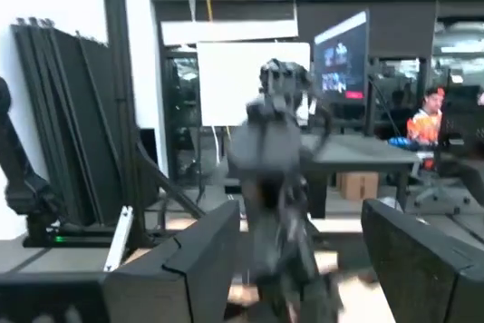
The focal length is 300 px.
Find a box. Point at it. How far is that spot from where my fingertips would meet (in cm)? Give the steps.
Where the fingertips would meet: pixel (304, 210), depth ≈ 10.9 cm
Box: pixel (356, 182), depth ≈ 333.2 cm
Ahead = object depth − fingertip depth = 333.2 − 10.9 = 322.3 cm
Right of the fingertips ≈ 89.7 cm
Down from the fingertips ≈ 23.7 cm
Straight-line distance = √(ahead² + right² + down²) = √(322.3² + 89.7² + 23.7²) = 335.4 cm
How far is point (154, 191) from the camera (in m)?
0.71
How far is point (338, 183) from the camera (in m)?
3.49
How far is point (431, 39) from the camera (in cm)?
346.2
